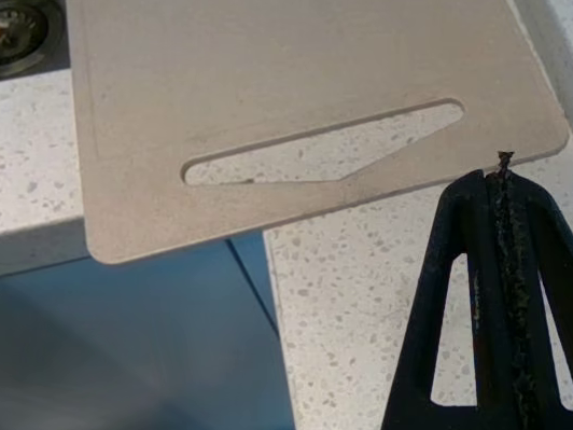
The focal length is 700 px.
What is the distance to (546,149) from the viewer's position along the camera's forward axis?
364mm

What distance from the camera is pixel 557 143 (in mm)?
364

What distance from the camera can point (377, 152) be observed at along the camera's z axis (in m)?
0.383

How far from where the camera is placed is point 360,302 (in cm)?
34.0

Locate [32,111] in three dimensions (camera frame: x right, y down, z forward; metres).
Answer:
(-0.141, -0.059, 0.435)

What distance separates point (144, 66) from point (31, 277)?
0.460ft

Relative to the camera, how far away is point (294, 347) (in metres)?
0.333

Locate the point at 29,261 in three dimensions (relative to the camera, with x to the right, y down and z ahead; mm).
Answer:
(-136, 25, 414)

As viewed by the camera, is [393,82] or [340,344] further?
[393,82]

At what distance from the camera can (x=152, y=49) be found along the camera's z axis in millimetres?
439

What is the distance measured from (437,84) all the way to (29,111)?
0.770 feet

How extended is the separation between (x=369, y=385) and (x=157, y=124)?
0.193 meters

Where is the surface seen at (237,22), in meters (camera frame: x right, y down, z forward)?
(-0.028, -0.118, 0.440)

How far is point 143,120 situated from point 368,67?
0.131m

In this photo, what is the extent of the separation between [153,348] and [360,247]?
0.914 feet

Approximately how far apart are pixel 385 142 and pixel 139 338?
27.4 cm

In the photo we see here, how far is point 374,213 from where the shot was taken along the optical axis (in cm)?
36.5

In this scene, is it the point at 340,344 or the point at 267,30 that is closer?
the point at 340,344

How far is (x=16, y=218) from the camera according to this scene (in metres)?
0.399

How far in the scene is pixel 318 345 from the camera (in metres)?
0.332
